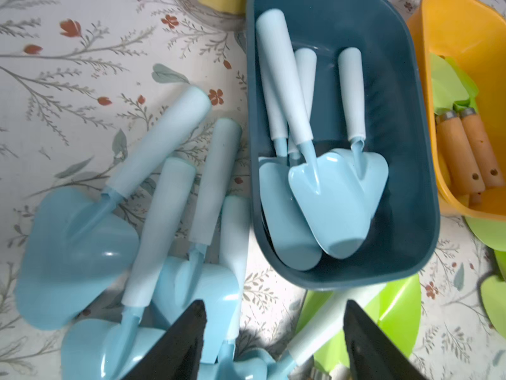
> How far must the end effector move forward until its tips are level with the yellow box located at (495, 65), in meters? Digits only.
0.257
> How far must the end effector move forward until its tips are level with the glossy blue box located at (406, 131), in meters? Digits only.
0.150
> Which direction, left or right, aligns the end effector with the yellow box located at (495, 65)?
right
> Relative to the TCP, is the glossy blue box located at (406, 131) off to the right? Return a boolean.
true
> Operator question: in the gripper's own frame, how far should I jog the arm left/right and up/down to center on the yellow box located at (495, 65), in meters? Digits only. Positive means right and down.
[0.294, -0.099]
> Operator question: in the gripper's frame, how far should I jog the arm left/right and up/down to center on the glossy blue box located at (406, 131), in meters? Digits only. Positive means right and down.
[0.133, -0.041]
